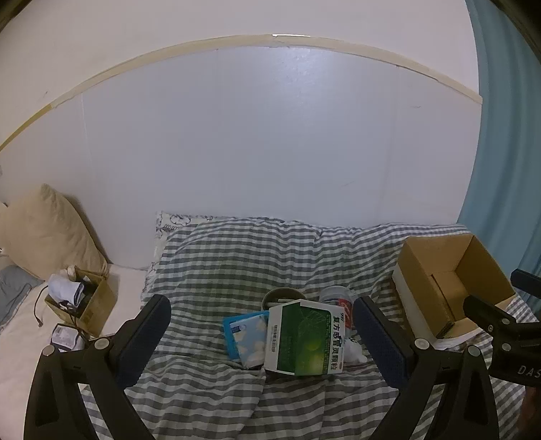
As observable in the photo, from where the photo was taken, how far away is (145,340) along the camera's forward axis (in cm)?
6.9

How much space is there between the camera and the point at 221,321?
0.342m

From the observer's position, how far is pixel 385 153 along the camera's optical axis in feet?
1.469

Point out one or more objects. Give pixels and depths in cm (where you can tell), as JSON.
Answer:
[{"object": "smaller cardboard box", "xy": [93, 302], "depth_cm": 39.5}, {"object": "round tin", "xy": [282, 296], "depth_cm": 37.6}, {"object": "blue curtain", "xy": [512, 167]}, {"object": "beige pillow", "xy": [51, 233]}, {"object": "green medicine box", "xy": [303, 338], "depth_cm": 21.7}, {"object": "blue tissue pack", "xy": [246, 334], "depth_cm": 27.8}]

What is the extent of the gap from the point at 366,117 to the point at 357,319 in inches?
17.64

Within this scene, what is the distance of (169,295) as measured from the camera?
0.367 m

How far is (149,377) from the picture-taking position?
18.4 centimetres

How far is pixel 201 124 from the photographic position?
0.427m

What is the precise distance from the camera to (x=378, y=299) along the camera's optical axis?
0.364 meters

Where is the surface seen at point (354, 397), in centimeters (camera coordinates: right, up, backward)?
(10.2, -20.6, -18.2)

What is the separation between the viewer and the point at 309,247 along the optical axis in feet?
1.499

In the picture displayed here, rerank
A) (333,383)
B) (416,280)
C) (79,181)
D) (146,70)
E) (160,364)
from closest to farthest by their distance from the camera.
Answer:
(333,383) < (160,364) < (416,280) < (146,70) < (79,181)

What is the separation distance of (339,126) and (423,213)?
349mm

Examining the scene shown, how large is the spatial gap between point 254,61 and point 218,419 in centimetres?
55.7

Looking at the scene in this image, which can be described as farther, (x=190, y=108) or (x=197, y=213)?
(x=197, y=213)

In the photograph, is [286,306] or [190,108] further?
[190,108]

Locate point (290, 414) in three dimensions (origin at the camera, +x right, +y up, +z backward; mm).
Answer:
(25, -206, -166)

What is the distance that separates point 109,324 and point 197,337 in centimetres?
36.5
